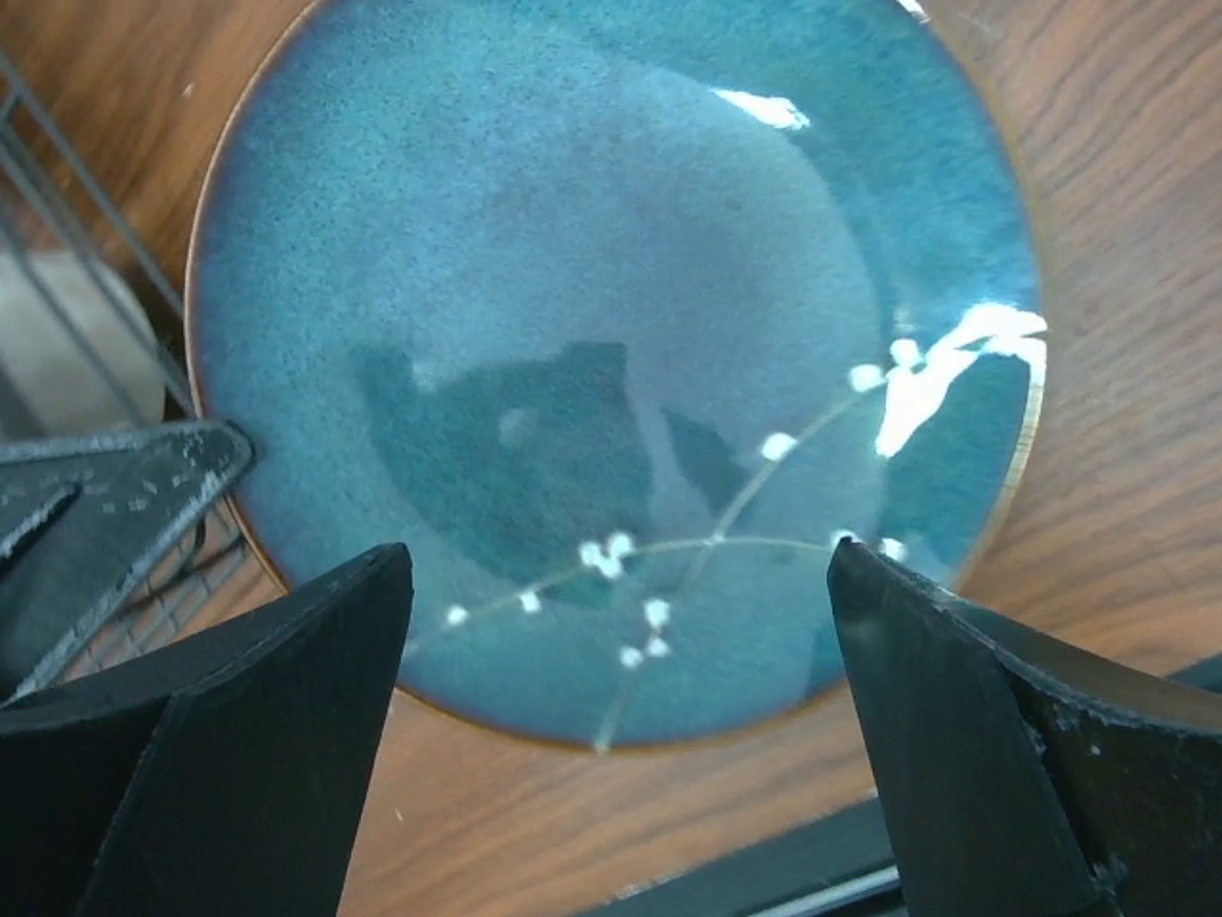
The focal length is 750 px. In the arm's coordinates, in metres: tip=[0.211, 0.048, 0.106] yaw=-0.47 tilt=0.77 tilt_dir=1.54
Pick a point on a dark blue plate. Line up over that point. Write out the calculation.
Dark blue plate: pixel (608, 304)
Going straight down, the gripper lands at: (724, 483)
Error right in the image ≈ -0.032 m
Error up in the image ≈ 0.051 m
Image right, in the arm's axes = (cos(yaw), sin(yaw)) = (cos(-0.47), sin(-0.47)) = (0.892, -0.453)
Image up, in the arm's axes = (-sin(yaw), cos(yaw)) = (0.453, 0.892)
Move = error right × image right + error up × image up = -0.032 × (0.892, -0.453) + 0.051 × (0.453, 0.892) = (-0.005, 0.060) m
New position = tip + move = (0.211, 0.048) + (-0.005, 0.060) = (0.206, 0.108) m
Distance to move = √((-0.005)² + 0.060²) = 0.060 m
Lined up to begin with (within 0.02 m)? 0.060 ≥ 0.02, so no
